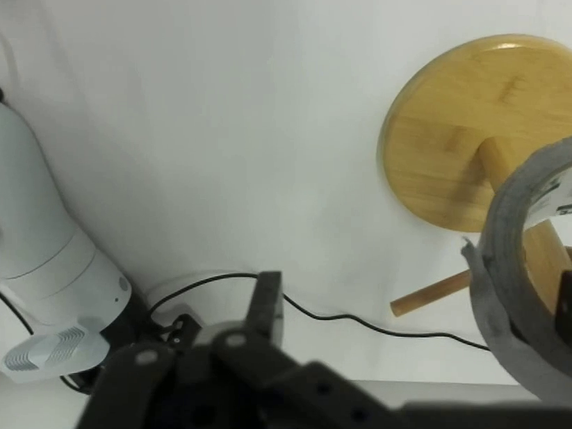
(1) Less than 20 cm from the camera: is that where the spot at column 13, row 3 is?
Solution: nope
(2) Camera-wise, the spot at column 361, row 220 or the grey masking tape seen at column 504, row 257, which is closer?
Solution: grey masking tape seen at column 504, row 257
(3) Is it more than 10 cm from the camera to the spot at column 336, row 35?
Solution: yep
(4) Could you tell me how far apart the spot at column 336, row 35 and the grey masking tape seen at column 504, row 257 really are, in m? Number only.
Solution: 0.216
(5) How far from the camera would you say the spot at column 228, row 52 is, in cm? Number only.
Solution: 35.4
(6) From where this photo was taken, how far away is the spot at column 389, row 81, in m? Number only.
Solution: 0.359
